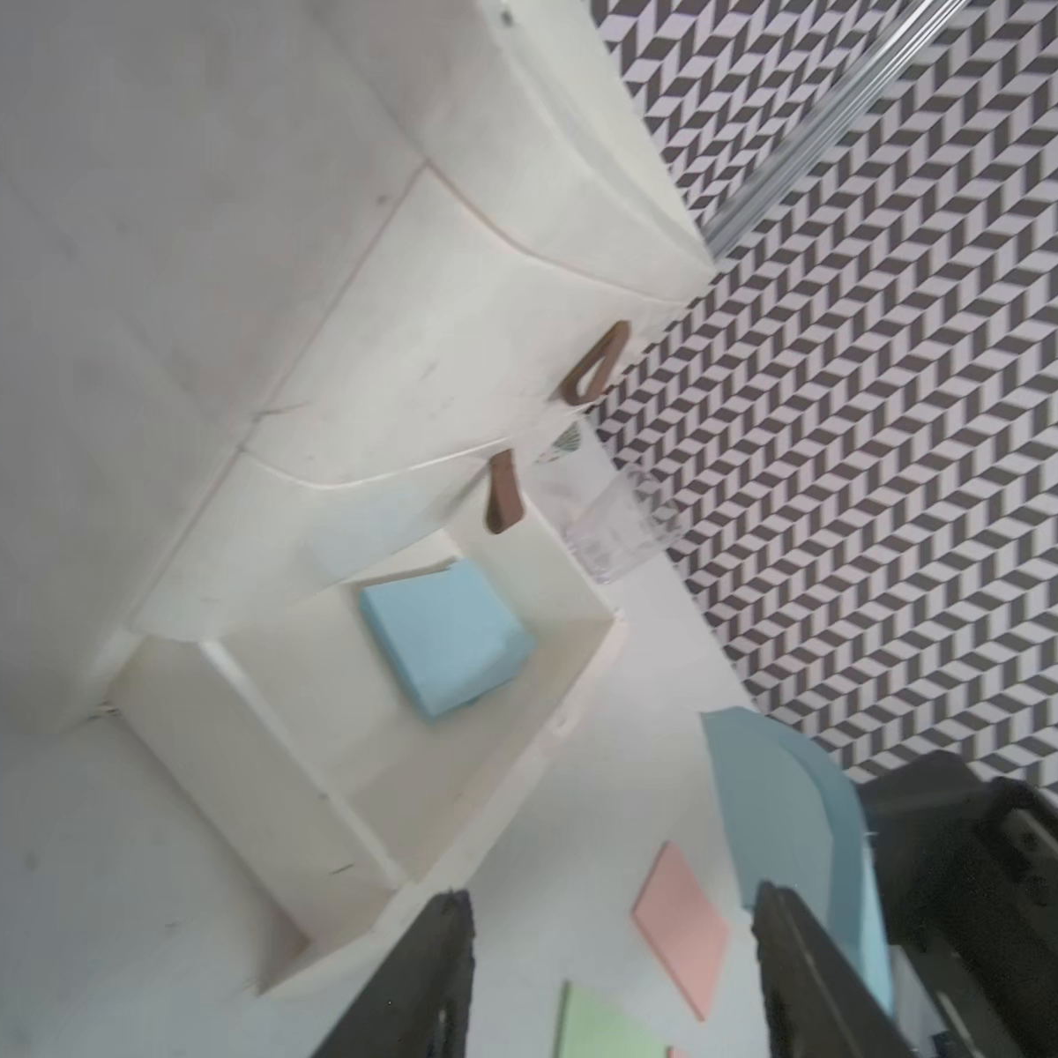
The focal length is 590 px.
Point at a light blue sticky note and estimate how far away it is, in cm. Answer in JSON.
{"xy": [453, 637], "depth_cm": 37.4}
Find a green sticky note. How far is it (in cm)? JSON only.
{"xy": [588, 1026], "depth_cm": 31.1}
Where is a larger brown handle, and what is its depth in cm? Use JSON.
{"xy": [606, 354], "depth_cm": 24.5}
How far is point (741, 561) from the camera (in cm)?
81.0
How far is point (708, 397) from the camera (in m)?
0.809
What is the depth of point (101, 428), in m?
0.153
